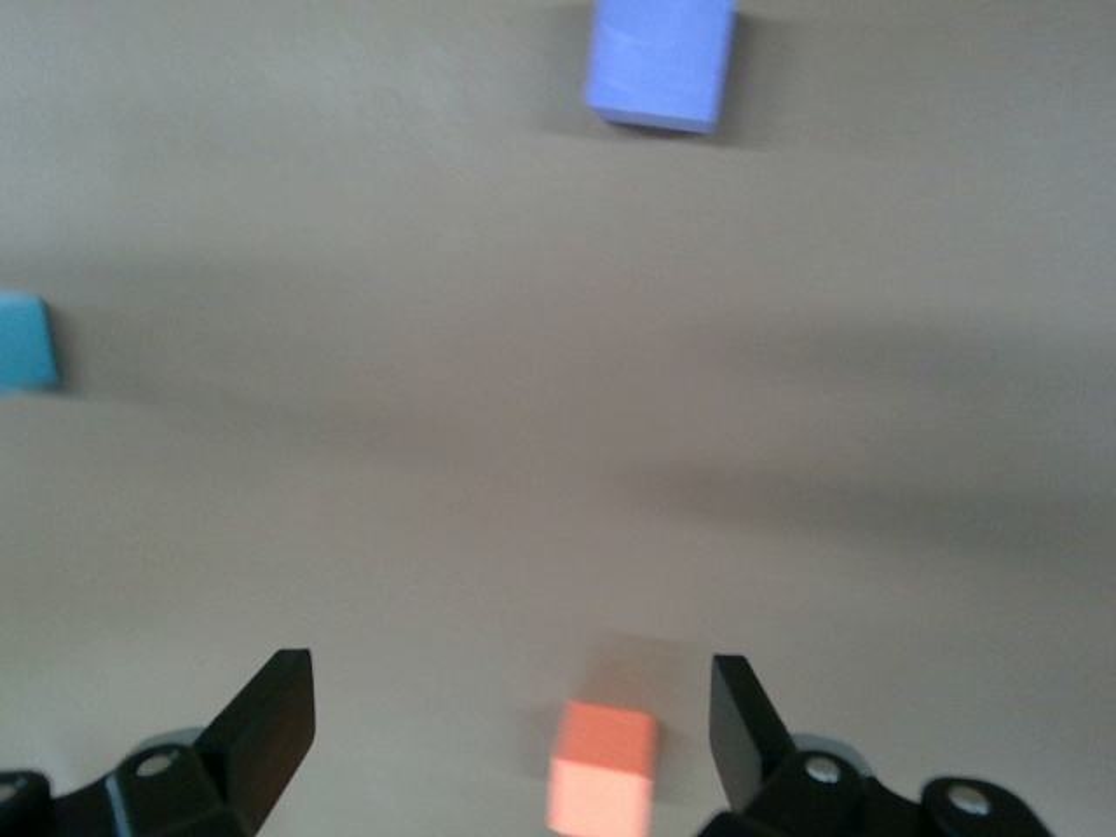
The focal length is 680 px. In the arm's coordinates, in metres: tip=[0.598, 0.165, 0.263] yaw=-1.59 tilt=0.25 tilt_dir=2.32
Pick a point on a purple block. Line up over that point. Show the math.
Purple block: pixel (660, 60)
Spot straight below the gripper: (619, 394)
Error right in the picture ≈ 0.022 m
Error up in the picture ≈ 0.173 m
Picture right, in the arm's axes = (cos(yaw), sin(yaw)) = (cos(-1.59), sin(-1.59)) = (-0.019, -1.000)
Picture up, in the arm's axes = (-sin(yaw), cos(yaw)) = (1.000, -0.019)
Move = error right · picture right + error up · picture up = 0.022 · (-0.019, -1.000) + 0.173 · (1.000, -0.019) = (0.173, -0.025) m
Target = tip + move = (0.598, 0.165) + (0.173, -0.025) = (0.771, 0.140) m
Length of the move = √(0.173² + (-0.025)²) = 0.175 m
Lined up before the move (within 0.02 m)? 0.175 ≥ 0.02, so no
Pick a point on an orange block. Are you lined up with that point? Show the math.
Orange block: pixel (602, 768)
Spot straight below the gripper: (619, 394)
Error right in the picture ≈ -0.002 m
Error up in the picture ≈ -0.241 m
Picture right, in the arm's axes = (cos(yaw), sin(yaw)) = (cos(-1.59), sin(-1.59)) = (-0.019, -1.000)
Picture up, in the arm's axes = (-sin(yaw), cos(yaw)) = (1.000, -0.019)
Move = error right · picture right + error up · picture up = -0.002 · (-0.019, -1.000) + (-0.241) · (1.000, -0.019) = (-0.241, 0.007) m
Target = tip + move = (0.598, 0.165) + (-0.241, 0.007) = (0.357, 0.172) m
Length of the move = √((-0.241)² + 0.007²) = 0.241 m
Lined up (within 0.02 m)? 0.241 ≥ 0.02, so no
